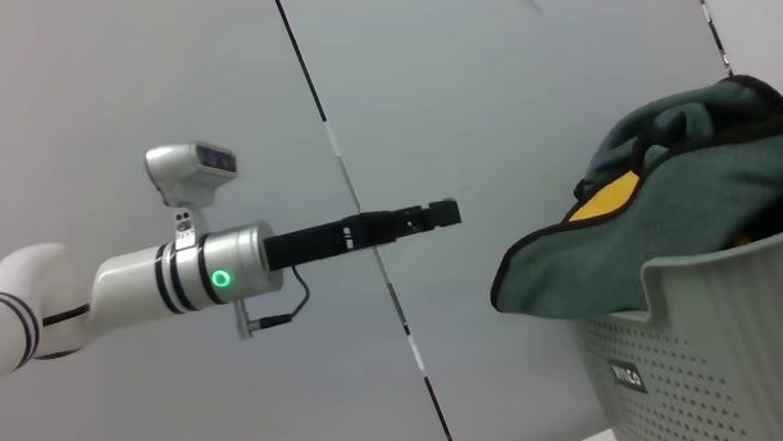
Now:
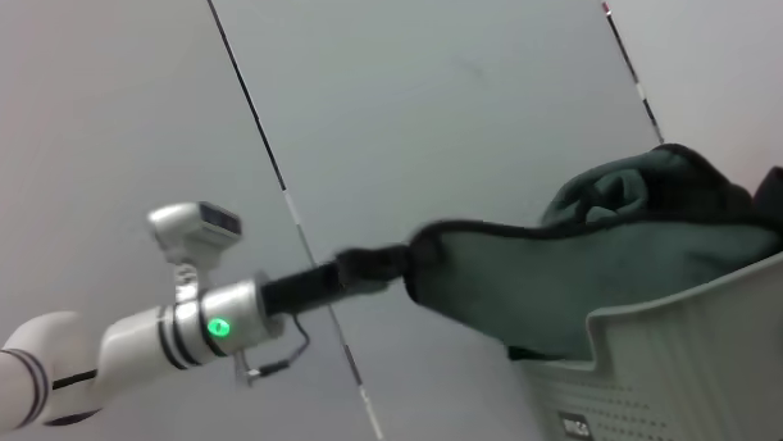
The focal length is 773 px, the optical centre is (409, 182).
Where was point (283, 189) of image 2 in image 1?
[324, 120]
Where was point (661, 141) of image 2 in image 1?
[730, 73]
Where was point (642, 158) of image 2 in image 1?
[708, 90]
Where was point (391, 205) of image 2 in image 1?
[436, 140]
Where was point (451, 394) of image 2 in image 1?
[496, 334]
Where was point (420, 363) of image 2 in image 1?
[465, 302]
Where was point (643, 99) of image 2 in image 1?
[709, 21]
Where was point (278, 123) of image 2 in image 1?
[318, 53]
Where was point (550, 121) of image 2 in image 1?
[608, 49]
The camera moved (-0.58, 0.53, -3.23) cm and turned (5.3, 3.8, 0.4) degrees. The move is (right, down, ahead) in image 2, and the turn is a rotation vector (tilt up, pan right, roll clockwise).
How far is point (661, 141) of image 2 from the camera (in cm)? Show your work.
Match in image 1: (730, 73)
Lens distortion: small
Without the rotation = (730, 73) rotated by (-5.3, -3.8, -0.4) degrees = (668, 145)
Shift in x = 668 - 661 = 7 px, too small to triangulate
Estimated depth: about 81.2 cm
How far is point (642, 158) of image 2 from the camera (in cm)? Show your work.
Match in image 1: (708, 90)
Lens distortion: small
Without the rotation = (708, 90) rotated by (-5.3, -3.8, -0.4) degrees = (648, 161)
Shift in x = 648 - 642 = 6 px, too small to triangulate
Estimated depth: about 69.4 cm
